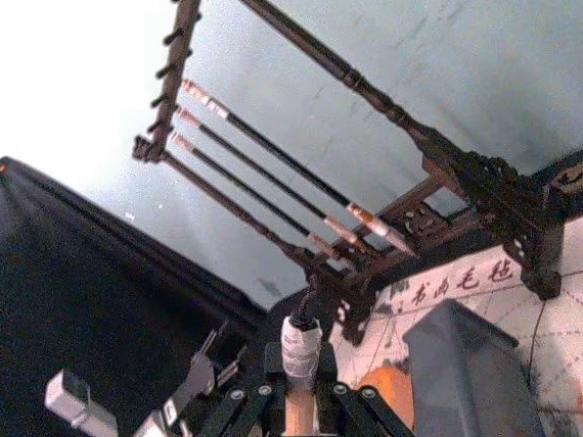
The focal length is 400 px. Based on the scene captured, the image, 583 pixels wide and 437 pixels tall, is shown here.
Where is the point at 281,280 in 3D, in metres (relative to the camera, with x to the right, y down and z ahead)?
(-0.023, 0.143, 0.929)

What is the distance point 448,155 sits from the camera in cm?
29.1

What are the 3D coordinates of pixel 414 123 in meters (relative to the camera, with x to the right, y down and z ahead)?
(0.088, -0.068, 0.291)

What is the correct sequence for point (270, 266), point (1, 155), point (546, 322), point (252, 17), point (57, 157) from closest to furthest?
point (546, 322), point (252, 17), point (270, 266), point (57, 157), point (1, 155)

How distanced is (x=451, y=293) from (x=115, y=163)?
73.3cm

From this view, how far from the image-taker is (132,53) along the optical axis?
1.836 feet

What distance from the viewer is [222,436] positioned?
0.114 m

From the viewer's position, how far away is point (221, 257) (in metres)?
0.992

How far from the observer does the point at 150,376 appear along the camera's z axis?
0.985 m

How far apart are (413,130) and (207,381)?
392 mm

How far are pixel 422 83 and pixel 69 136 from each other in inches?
29.89

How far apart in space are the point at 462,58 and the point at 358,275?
0.791 feet

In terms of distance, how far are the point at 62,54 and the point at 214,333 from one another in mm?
503

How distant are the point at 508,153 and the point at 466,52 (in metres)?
0.117

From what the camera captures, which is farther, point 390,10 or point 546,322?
point 390,10

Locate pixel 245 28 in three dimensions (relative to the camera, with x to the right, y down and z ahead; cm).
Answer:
(-4.9, -20.6, 43.5)

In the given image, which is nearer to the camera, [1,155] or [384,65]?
[384,65]

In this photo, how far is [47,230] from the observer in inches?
41.18

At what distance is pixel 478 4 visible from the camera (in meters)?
0.317

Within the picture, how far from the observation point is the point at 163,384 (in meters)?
0.986

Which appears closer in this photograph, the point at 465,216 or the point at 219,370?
the point at 465,216

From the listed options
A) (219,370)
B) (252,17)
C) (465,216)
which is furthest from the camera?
(219,370)

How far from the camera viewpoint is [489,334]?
0.266 meters
